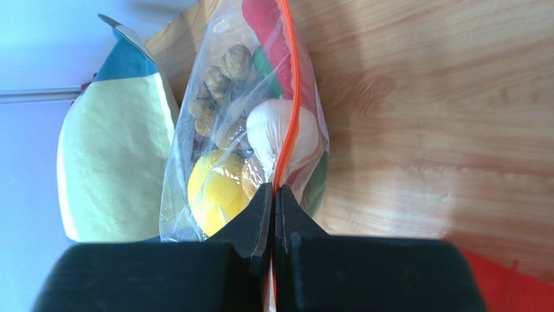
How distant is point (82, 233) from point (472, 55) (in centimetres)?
45.3

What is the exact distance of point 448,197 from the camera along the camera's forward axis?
190mm

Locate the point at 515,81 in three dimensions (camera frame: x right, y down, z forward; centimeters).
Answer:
(13.3, -4.0, 15.2)

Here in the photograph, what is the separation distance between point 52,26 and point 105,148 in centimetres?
19.7

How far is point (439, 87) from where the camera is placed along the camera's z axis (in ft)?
0.585

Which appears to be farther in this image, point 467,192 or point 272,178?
point 467,192

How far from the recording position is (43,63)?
1.776 ft

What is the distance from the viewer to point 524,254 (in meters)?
0.166

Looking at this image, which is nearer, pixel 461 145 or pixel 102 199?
pixel 461 145

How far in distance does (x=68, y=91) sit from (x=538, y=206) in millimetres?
999

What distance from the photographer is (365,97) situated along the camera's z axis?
216 millimetres

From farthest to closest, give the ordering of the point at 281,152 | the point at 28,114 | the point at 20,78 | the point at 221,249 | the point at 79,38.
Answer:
the point at 28,114 → the point at 20,78 → the point at 79,38 → the point at 281,152 → the point at 221,249

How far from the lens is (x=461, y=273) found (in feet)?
0.103

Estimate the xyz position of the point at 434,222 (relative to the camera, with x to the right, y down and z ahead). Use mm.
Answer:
(115, 49, 200)

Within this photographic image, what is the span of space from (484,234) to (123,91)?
1.220ft

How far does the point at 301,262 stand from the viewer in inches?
1.29

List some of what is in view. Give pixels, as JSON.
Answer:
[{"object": "lemon", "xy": [211, 188]}, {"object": "bag", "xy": [214, 130]}]

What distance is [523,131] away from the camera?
154mm
